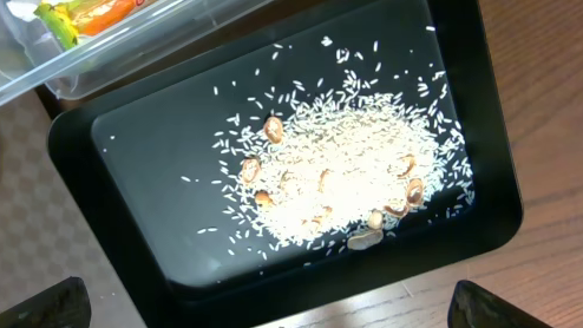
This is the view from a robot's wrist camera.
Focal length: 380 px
Where along the depth axis is pixel (460, 2), counting from the camera (cm)? Just the number.
22.9
Where along the depth axis is pixel (458, 71), counting from the camera (cm)? Just the number.
25.9
Where along the depth axis is pixel (249, 201), counting from the camera (cm)? Just the number.
28.5
Where along the depth axis is pixel (217, 224), counting from the camera (cm)? Just the number.
29.0
Where along the depth axis is pixel (491, 319), counting from the camera (cm)? Just the number.
7.9
Where along the depth axis is pixel (365, 102), counting from the camera (cm)? Just the number.
27.0
how far away is pixel (266, 12) from the camera in this shot
Report lengths in cm. Just the number.
25.1
